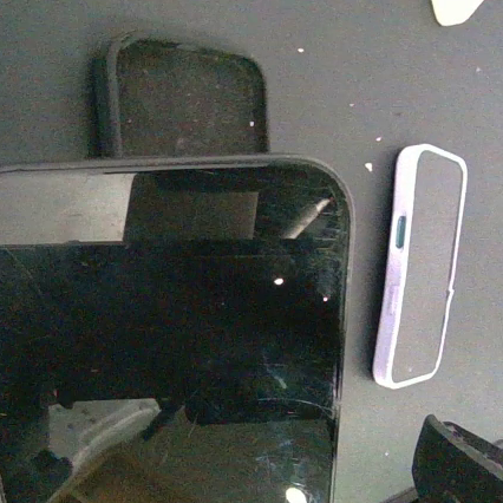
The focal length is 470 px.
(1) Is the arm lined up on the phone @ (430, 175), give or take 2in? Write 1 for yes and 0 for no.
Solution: 0
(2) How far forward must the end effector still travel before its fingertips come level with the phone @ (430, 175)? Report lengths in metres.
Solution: 0.215
